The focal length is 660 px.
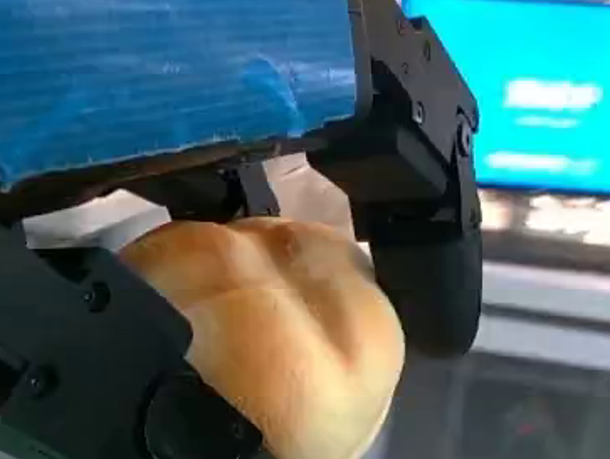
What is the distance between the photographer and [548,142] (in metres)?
1.187

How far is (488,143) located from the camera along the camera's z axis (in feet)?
3.949

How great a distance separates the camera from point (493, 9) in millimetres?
1176

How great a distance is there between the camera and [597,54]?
115.4 centimetres

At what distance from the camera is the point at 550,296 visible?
3.344ft

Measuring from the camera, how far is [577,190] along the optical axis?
46.83 inches

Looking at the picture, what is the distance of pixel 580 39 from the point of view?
3.793ft

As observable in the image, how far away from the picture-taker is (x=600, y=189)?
118.3cm
